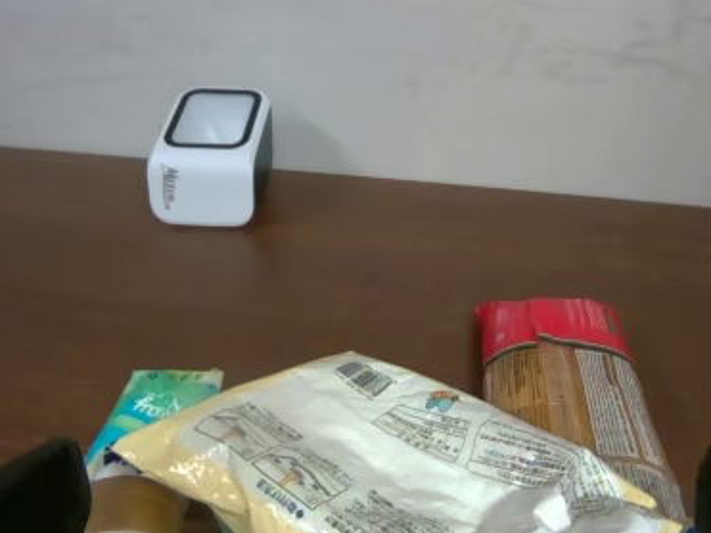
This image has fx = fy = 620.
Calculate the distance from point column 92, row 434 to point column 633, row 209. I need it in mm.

502 millimetres

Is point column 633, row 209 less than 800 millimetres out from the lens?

Yes

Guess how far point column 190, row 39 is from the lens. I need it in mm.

617 millimetres

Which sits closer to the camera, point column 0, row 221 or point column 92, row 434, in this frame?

Point column 92, row 434

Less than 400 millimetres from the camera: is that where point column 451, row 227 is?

No

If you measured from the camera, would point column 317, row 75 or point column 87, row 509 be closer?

Point column 87, row 509

